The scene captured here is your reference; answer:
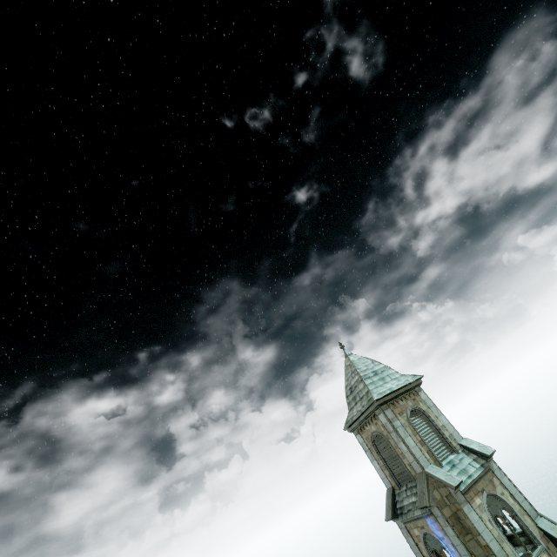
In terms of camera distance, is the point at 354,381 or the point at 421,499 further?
the point at 354,381

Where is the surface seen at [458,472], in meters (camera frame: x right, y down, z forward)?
(11.73, 12.64, 18.17)

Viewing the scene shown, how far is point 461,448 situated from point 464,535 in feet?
17.3

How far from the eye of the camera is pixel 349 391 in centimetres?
2492

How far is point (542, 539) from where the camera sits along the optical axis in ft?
53.4

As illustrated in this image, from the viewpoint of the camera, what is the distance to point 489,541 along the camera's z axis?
15.5 meters

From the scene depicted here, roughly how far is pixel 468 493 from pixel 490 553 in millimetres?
2623

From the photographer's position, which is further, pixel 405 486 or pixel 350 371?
pixel 350 371

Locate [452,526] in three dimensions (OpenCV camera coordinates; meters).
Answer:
(10.19, 14.58, 16.34)

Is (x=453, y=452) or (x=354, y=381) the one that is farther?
(x=354, y=381)

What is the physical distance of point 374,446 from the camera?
2195cm

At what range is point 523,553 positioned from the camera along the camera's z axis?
1778 cm

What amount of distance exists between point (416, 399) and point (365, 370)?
4268 mm

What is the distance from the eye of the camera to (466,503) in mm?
16641

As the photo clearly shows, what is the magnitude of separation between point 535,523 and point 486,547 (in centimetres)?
416

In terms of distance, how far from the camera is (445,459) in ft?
63.2

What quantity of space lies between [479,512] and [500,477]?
3.38m

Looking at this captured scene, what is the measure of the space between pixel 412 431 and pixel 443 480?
10.9 feet

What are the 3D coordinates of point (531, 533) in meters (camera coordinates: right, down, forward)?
(14.84, 14.99, 16.34)

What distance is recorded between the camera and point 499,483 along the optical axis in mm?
18078

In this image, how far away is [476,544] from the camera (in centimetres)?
1575
